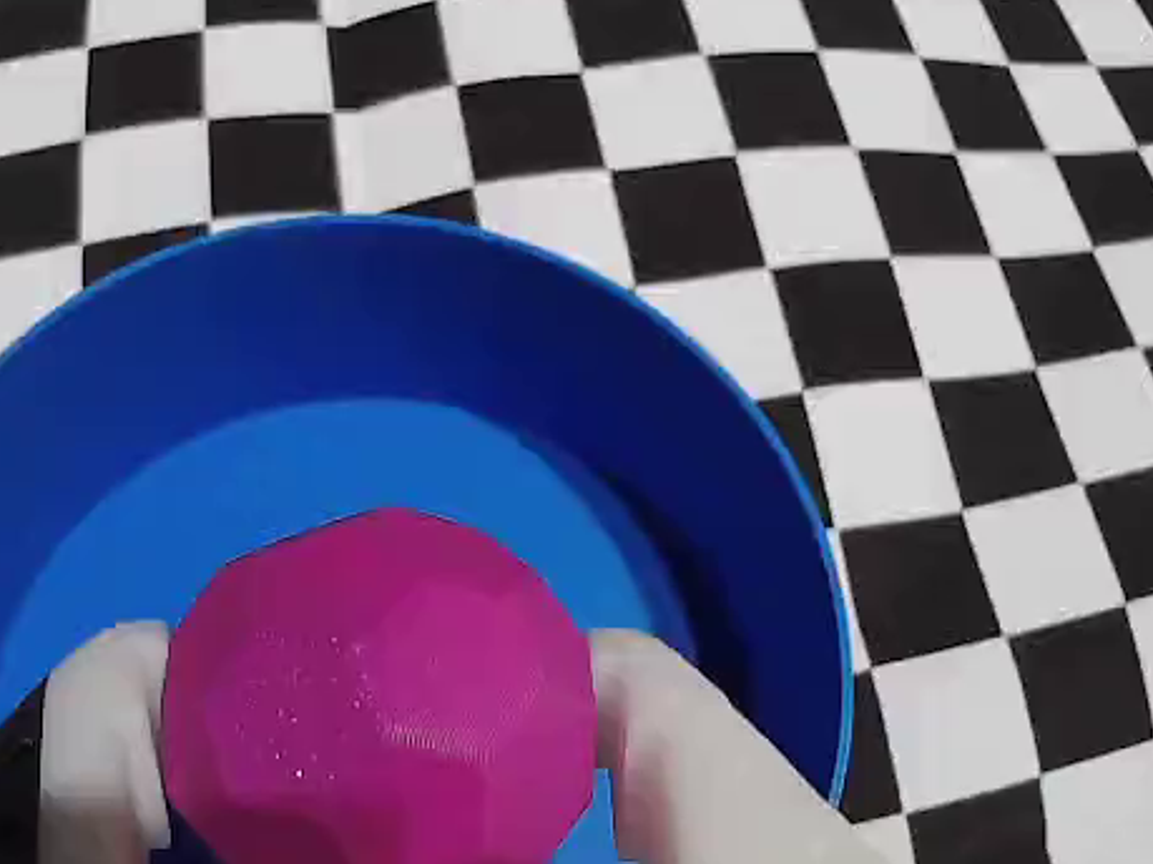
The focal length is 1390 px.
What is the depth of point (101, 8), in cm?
22.4
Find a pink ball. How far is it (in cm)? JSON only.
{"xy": [383, 704], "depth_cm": 9.8}
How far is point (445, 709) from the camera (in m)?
0.10
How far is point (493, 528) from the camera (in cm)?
17.9
